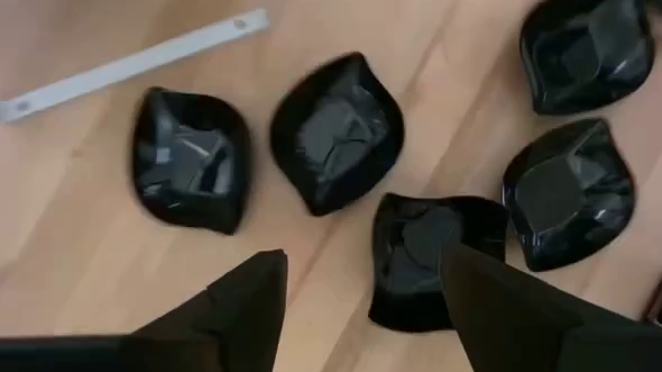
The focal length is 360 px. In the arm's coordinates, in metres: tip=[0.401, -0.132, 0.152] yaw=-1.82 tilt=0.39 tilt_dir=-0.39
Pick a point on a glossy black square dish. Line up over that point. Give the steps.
Glossy black square dish: at (568, 186)
Going straight down, the gripper lands at: (328, 224)
Error right in the picture ≈ 0.159 m
Error up in the picture ≈ 0.026 m
Picture right, in the arm's axes = (cos(yaw), sin(yaw)) = (cos(-1.82), sin(-1.82)) = (-0.247, -0.969)
Picture up, in the arm's axes = (-sin(yaw), cos(yaw)) = (0.969, -0.247)
Move = error right × picture right + error up × picture up = 0.159 × (-0.247, -0.969) + 0.026 × (0.969, -0.247) = (-0.014, -0.160) m
Goal = tip + move = (0.401, -0.132) + (-0.014, -0.160) = (0.387, -0.292) m
Distance to move = √((-0.014)² + (-0.160)²) = 0.161 m
Lined up to begin with (within 0.02 m)? 0.161 ≥ 0.02, so no
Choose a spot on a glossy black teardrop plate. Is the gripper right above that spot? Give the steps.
Glossy black teardrop plate: at (337, 126)
Going straight down, the gripper lands at: (328, 224)
Error right in the picture ≈ 0.005 m
Error up in the picture ≈ 0.066 m
Picture right, in the arm's axes = (cos(yaw), sin(yaw)) = (cos(-1.82), sin(-1.82)) = (-0.247, -0.969)
Picture up, in the arm's axes = (-sin(yaw), cos(yaw)) = (0.969, -0.247)
Move = error right × picture right + error up × picture up = 0.005 × (-0.247, -0.969) + 0.066 × (0.969, -0.247) = (0.063, -0.021) m
Goal = tip + move = (0.401, -0.132) + (0.063, -0.021) = (0.464, -0.153) m
Distance to move = √(0.063² + (-0.021)²) = 0.066 m
Lined up (within 0.02 m)? 0.066 ≥ 0.02, so no
